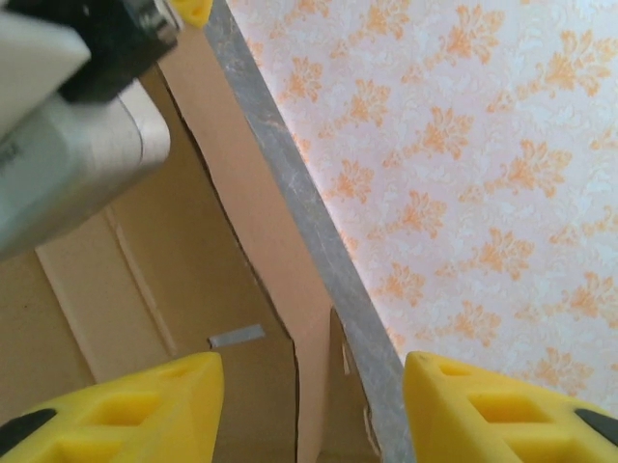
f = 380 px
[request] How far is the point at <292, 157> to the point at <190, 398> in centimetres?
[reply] 40.4cm
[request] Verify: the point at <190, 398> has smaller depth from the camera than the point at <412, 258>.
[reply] yes
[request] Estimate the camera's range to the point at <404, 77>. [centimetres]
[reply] 40.7cm
